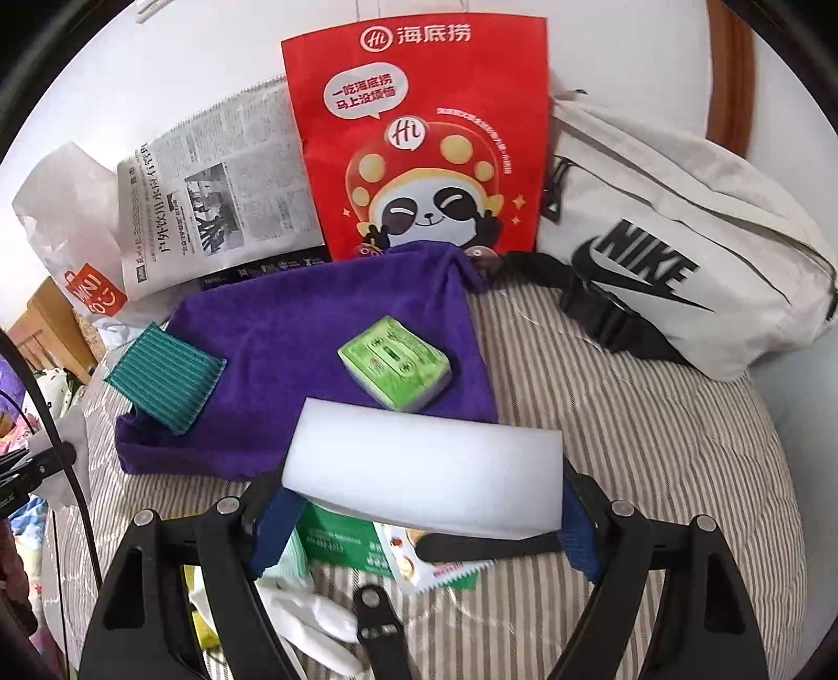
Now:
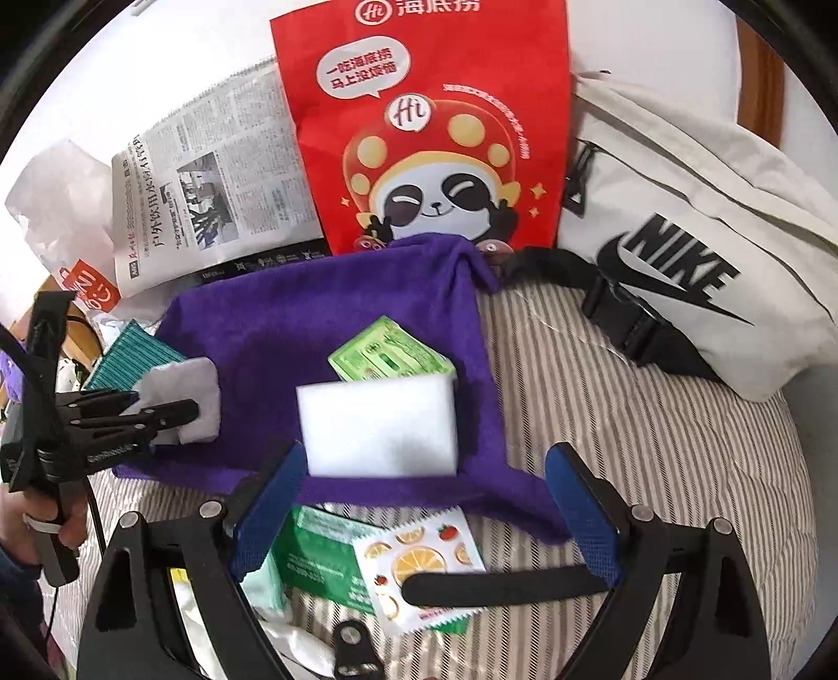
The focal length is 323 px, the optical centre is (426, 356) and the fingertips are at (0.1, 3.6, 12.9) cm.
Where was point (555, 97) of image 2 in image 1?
[534, 119]
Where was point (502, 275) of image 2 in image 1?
[487, 277]
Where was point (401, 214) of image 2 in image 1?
[397, 223]
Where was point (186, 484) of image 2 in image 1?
[202, 472]
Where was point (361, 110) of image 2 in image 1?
[362, 130]
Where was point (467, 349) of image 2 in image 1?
[459, 342]
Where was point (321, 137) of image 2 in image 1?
[325, 153]
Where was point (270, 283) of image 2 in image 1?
[275, 286]
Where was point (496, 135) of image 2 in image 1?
[482, 153]
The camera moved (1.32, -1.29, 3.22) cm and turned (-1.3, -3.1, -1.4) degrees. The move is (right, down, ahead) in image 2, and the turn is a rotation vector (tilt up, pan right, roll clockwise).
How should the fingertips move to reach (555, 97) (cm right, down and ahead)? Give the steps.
Same point in image 1: (534, 119)
Lens distortion: too large to triangulate
Depth by eye ≈ 17.3 cm
Right of the camera ≈ 10.0 cm
Down from the camera ≈ -20.0 cm
Offset = (right, down, depth) − fingertips = (10.0, -20.0, 17.3) − (0.1, 3.6, 12.9) = (9.9, -23.6, 4.4) cm
Between the fingers? no
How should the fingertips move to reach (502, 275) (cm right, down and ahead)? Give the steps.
Same point in image 1: (487, 277)
Lens distortion: small
With the camera's turn undone = (487, 277) rotated by (1.3, 3.1, 1.4) degrees = (508, 270)
Shift in x = 508 − 502 = 6 px, too small to triangulate
Depth by eye ≈ 28.4 cm
Right of the camera ≈ 7.0 cm
Down from the camera ≈ -7.4 cm
Offset = (right, down, depth) − fingertips = (7.0, -7.4, 28.4) − (0.1, 3.6, 12.9) = (6.9, -11.0, 15.5) cm
Between the fingers? no
